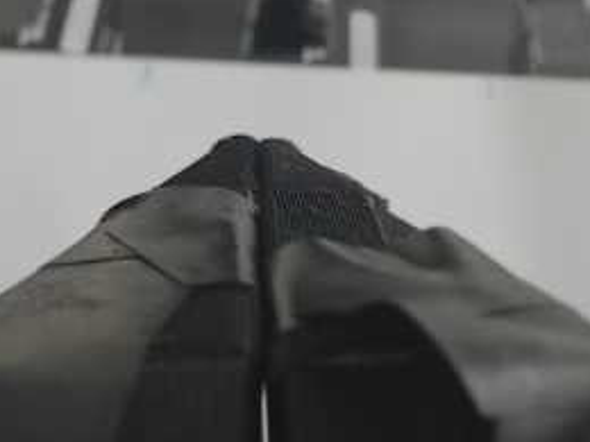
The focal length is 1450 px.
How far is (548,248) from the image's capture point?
1.194 ft

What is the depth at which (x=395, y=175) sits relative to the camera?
14.95 inches

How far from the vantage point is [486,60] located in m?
0.577

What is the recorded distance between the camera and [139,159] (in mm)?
376

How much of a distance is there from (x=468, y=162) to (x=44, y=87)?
0.386 ft

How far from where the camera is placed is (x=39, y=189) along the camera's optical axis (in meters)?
0.365

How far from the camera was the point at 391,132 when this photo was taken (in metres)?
0.392

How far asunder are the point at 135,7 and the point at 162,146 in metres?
0.211

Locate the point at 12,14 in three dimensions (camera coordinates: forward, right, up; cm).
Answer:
(50.0, -9.9, 7.2)

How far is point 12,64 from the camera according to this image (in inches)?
15.85

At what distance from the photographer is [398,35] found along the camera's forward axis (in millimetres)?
583

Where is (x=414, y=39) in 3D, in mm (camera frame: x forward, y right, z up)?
(581, 48, 73)

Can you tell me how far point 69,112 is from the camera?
38.8cm

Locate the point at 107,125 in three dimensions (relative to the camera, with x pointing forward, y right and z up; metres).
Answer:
(0.385, -0.050, 0.025)
